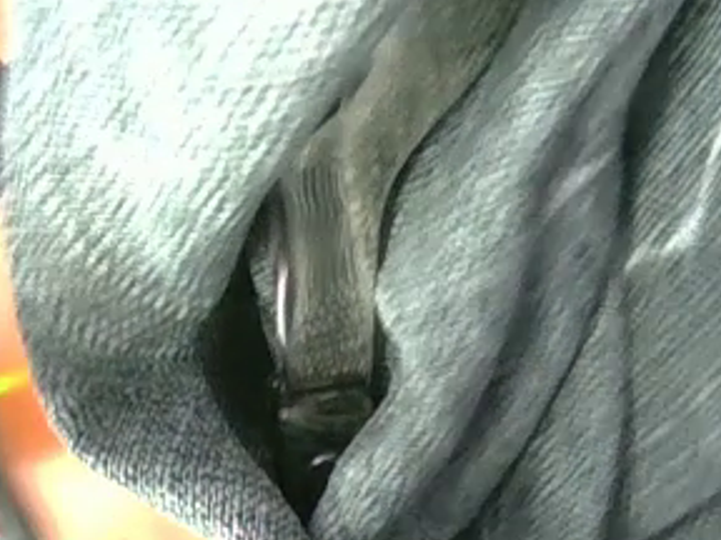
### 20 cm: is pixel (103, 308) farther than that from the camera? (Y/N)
N

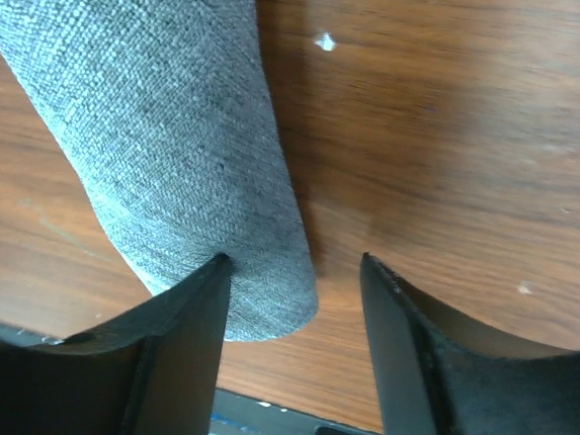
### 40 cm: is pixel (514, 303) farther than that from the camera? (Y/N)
N

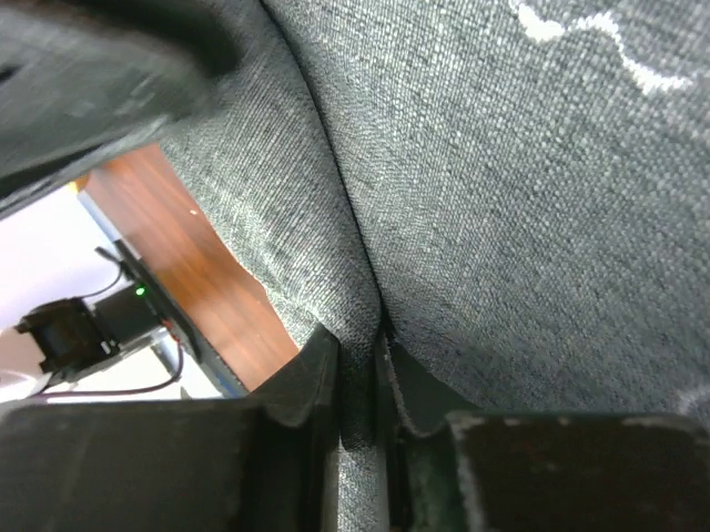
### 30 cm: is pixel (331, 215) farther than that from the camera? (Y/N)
N

